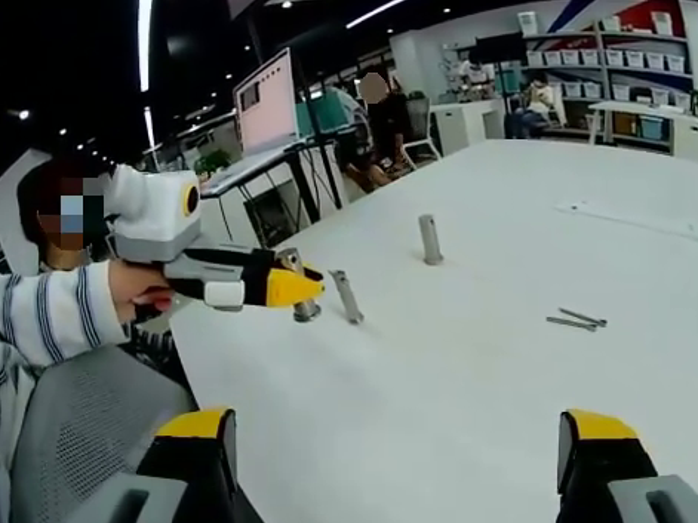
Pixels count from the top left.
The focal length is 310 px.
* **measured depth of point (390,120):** 2220 mm
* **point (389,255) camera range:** 463 mm
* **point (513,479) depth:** 146 mm
